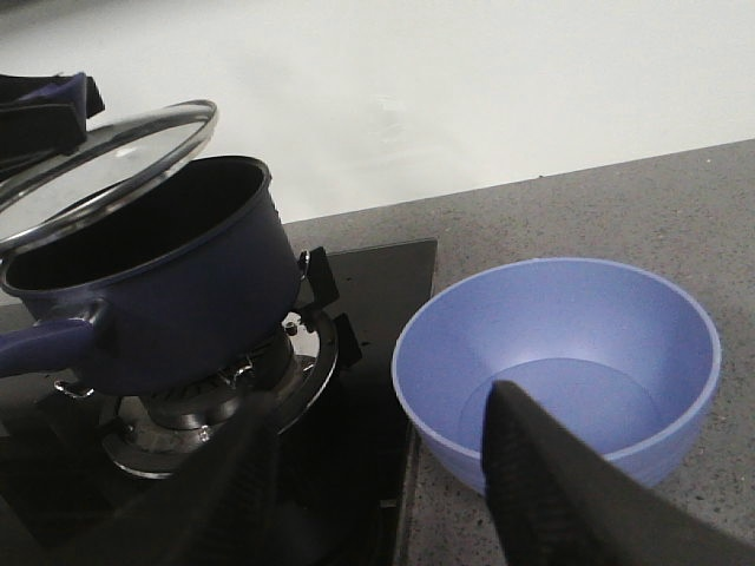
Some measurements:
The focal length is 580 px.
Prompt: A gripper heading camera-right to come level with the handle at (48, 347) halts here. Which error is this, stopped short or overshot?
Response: overshot

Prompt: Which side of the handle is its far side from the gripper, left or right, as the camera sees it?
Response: left

